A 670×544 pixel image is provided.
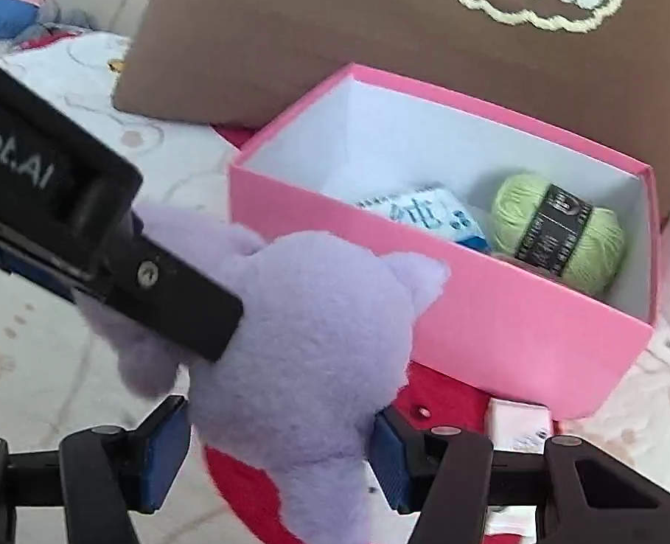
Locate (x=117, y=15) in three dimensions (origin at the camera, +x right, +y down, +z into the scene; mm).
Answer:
(-387, -477, 873)

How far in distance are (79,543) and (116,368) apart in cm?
30.6

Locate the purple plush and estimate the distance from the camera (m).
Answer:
[315, 333], 0.127 m

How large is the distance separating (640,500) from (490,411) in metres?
0.285

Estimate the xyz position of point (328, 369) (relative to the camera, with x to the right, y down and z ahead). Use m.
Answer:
(-0.001, 0.022, 0.125)

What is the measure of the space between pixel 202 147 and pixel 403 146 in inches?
8.15

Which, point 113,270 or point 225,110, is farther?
point 225,110

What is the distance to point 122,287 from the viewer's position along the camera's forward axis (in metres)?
0.107

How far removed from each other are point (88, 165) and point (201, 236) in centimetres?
8.5

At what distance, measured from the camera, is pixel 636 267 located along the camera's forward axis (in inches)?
14.11

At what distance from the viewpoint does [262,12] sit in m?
0.506

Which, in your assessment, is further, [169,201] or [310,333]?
[169,201]

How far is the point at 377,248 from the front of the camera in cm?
32.8

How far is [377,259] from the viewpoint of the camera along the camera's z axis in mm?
153

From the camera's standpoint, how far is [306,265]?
0.451 feet

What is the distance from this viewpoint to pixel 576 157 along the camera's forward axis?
1.428 ft

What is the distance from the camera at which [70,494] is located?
0.229 ft
